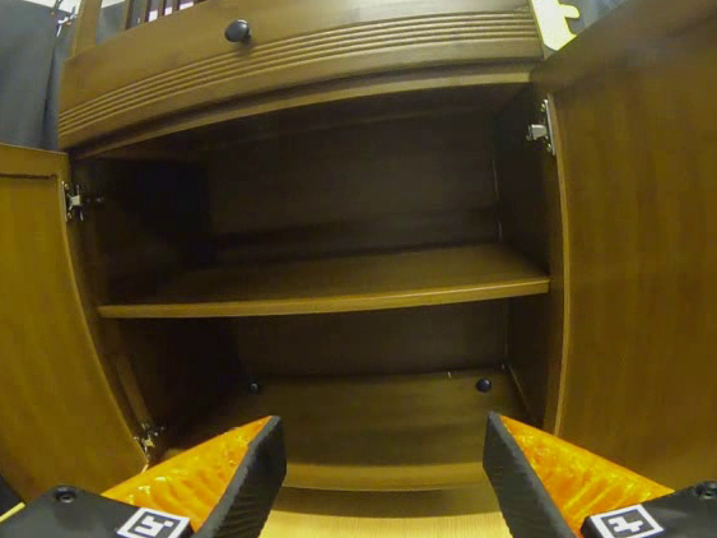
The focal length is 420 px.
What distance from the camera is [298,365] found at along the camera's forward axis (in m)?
0.854

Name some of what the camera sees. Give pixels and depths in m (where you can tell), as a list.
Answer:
- brown wooden shoe cabinet (303,56): 0.323 m
- dark knob (236,29): 0.316 m
- bare inner shelf (330,281)

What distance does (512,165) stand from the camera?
0.504 metres

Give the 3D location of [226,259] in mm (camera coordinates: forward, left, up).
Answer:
(767, 258, 19)

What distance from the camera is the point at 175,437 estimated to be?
598 mm

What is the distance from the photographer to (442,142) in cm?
66.5

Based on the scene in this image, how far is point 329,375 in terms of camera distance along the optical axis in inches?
33.45

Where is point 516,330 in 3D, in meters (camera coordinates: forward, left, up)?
(0.643, -0.264, -0.120)

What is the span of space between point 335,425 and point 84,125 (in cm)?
63.5

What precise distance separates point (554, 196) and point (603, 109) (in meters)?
0.128

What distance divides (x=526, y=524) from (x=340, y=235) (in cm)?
66.3

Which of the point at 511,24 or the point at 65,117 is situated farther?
the point at 65,117

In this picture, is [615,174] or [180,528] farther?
[615,174]

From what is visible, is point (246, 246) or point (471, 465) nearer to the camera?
point (471, 465)

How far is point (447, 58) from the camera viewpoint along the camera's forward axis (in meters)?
0.301

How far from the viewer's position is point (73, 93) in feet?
1.248

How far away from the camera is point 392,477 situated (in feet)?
1.650

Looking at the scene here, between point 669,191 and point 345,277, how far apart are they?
1.256 feet
